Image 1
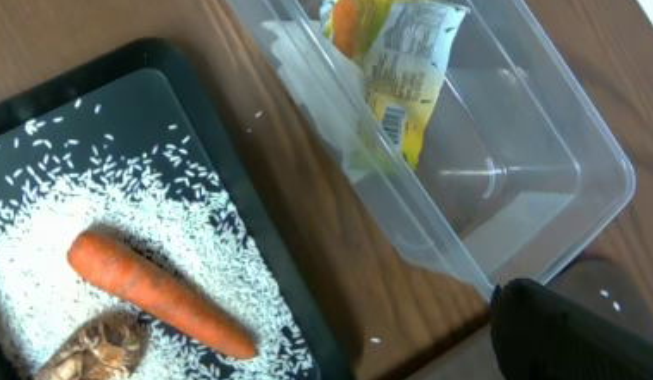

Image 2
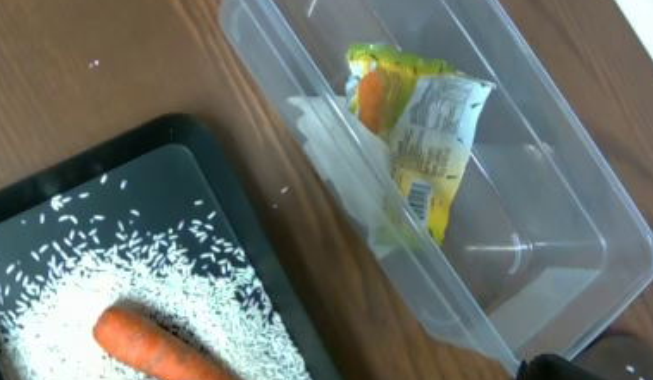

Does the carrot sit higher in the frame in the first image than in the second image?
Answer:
yes
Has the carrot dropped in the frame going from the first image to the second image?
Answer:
yes
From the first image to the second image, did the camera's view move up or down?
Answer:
up
